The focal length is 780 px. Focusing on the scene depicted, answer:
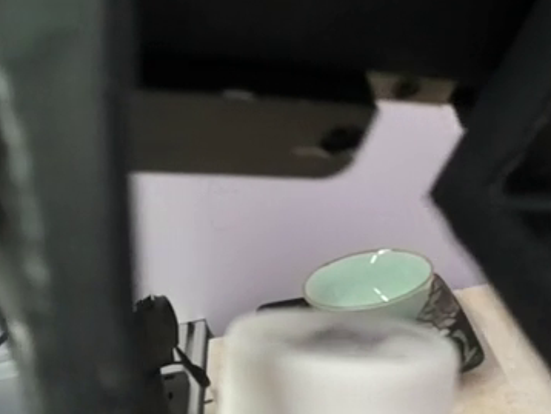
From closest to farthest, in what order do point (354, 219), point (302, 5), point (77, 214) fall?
point (77, 214) → point (302, 5) → point (354, 219)

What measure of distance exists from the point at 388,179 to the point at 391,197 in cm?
2.0

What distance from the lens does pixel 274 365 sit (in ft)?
0.247

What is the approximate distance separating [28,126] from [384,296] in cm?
67.1

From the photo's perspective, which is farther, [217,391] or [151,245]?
[151,245]

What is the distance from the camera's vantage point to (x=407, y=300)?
66.2cm

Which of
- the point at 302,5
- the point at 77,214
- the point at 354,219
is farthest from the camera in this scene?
the point at 354,219

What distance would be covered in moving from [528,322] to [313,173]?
1.76 inches

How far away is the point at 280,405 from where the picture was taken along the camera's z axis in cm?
7.4

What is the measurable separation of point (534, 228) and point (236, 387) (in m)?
0.066

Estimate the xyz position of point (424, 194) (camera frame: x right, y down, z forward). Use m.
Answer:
(0.155, -0.013, 0.811)

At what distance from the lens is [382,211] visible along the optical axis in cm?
81.5

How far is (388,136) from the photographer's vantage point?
31.11 inches

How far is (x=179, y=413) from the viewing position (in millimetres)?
670

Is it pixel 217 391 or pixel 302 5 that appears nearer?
pixel 302 5

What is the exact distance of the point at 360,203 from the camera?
811 mm

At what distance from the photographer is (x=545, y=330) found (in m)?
0.112

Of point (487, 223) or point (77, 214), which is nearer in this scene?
point (77, 214)

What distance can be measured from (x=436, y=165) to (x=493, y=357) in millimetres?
226

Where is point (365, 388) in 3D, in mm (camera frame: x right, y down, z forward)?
(8, 17, 73)

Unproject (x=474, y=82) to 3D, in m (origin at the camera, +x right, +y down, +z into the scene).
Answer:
(0.034, -0.021, 0.130)

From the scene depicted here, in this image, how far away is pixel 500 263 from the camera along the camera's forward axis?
12.5cm

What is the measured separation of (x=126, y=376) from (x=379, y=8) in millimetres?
72
